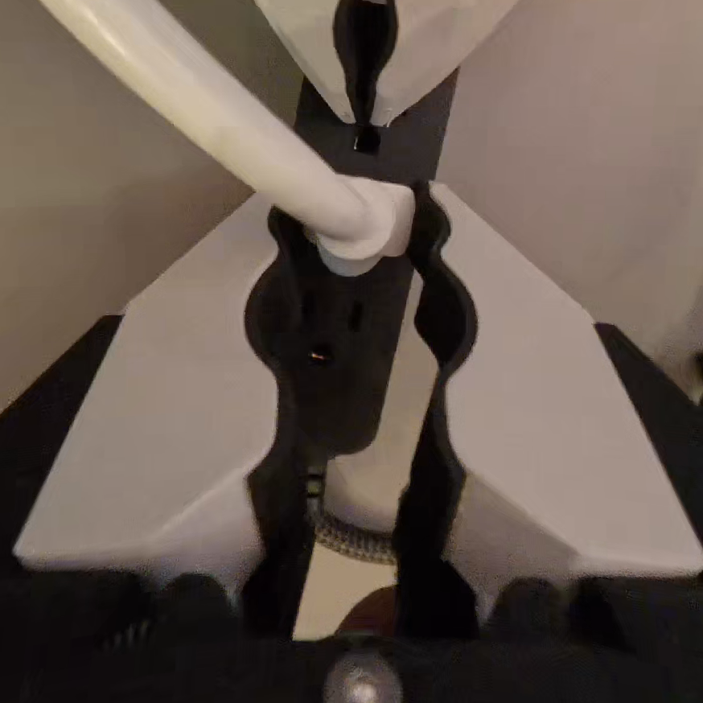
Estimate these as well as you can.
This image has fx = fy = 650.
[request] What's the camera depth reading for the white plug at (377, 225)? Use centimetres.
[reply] about 10.8 cm
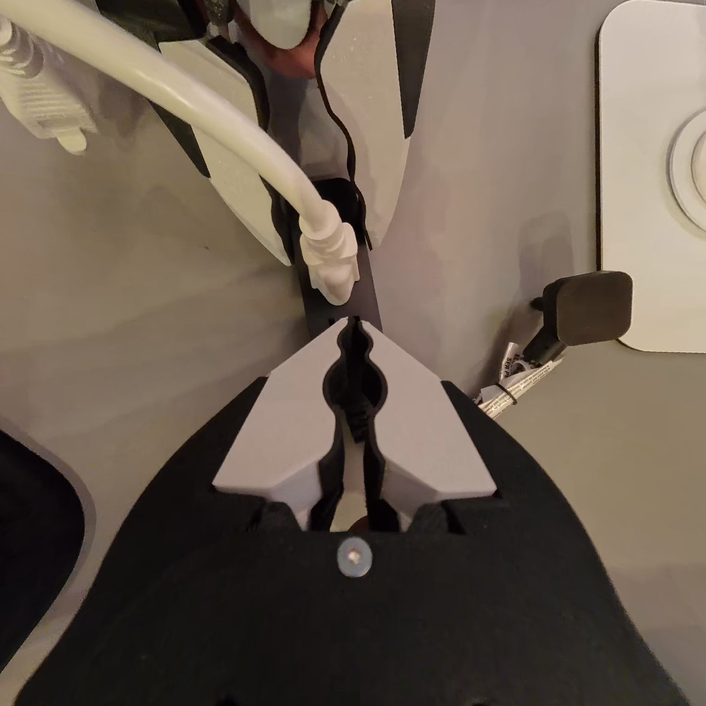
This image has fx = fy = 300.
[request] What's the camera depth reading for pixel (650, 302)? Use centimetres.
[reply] about 18.4 cm
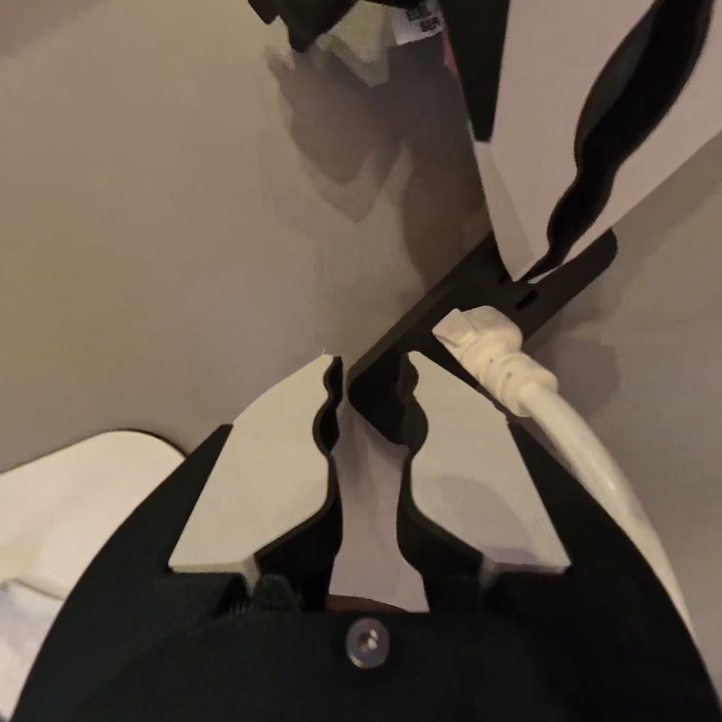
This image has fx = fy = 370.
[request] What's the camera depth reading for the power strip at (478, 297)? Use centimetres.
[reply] about 14.0 cm
